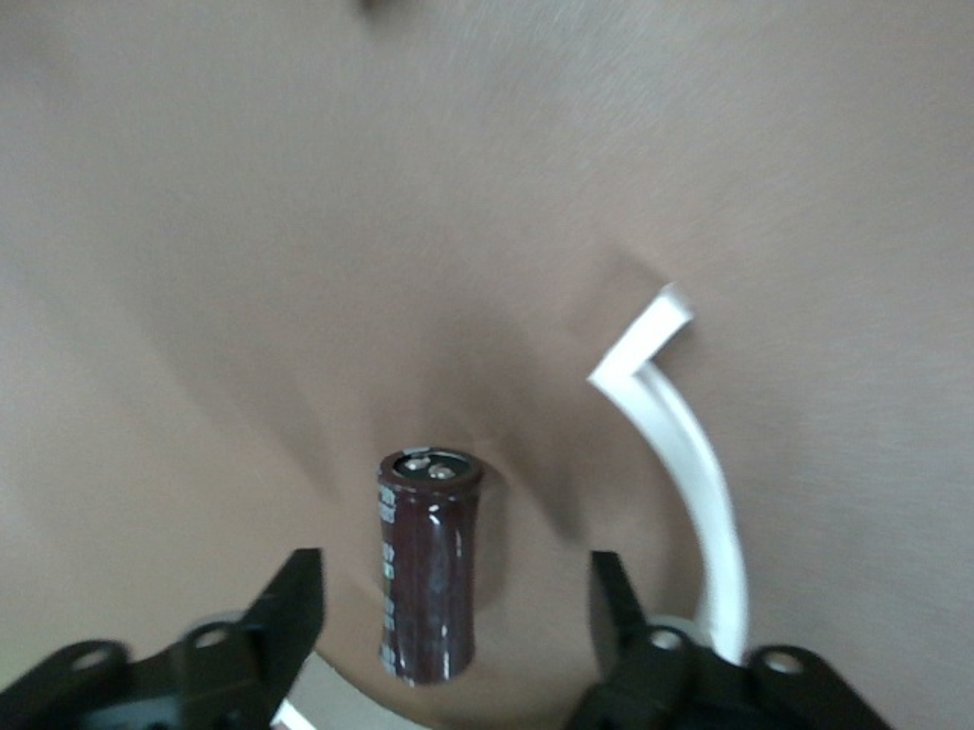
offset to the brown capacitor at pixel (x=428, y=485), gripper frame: Left by 1 cm, then up by 3 cm, then back by 0 cm.
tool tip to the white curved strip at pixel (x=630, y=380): 8 cm.
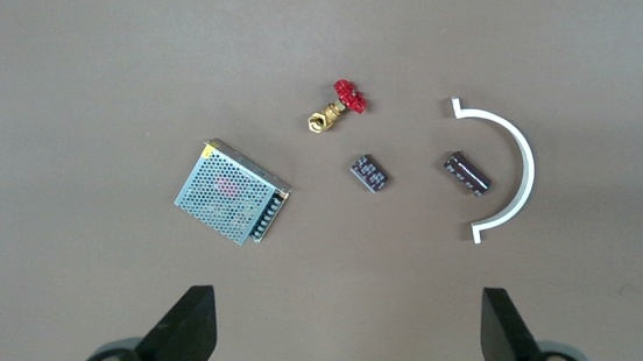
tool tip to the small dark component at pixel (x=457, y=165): 45 cm.
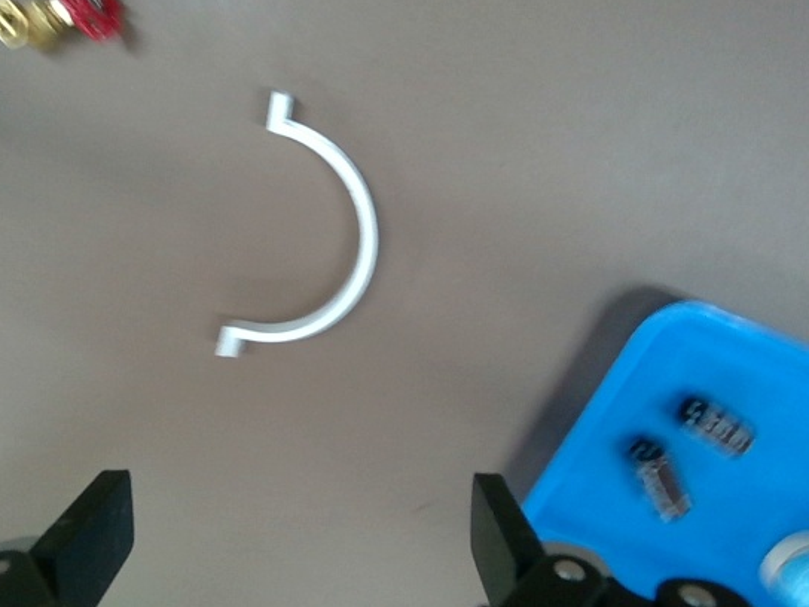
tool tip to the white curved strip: 28 cm.
